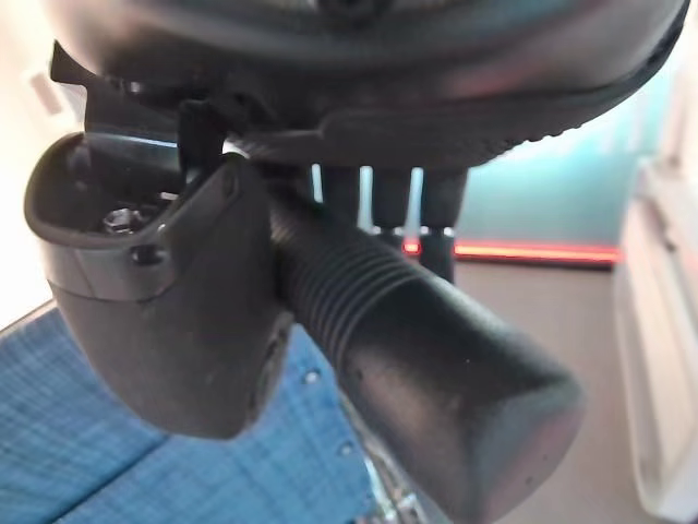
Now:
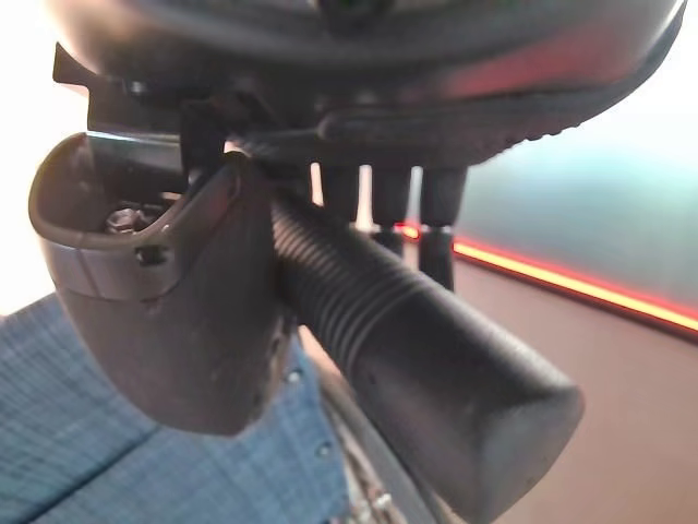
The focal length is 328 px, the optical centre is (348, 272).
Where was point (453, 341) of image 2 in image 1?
on the gripper
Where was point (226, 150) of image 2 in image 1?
on the gripper
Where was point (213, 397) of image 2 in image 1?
on the gripper
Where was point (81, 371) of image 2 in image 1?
hidden
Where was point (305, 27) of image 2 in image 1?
on the gripper
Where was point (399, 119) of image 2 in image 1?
on the gripper
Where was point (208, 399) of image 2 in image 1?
on the gripper
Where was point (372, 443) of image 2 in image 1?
hidden
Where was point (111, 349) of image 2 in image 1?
on the gripper
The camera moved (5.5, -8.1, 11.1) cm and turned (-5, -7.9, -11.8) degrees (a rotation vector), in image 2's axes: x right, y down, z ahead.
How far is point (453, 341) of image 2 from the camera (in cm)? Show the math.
Match in image 1: it moves with the camera, so can't triangulate
Depth by eye ~ 6.4 cm
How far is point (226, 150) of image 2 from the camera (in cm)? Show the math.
Match in image 1: it moves with the camera, so can't triangulate
Depth by eye ~ 7.0 cm
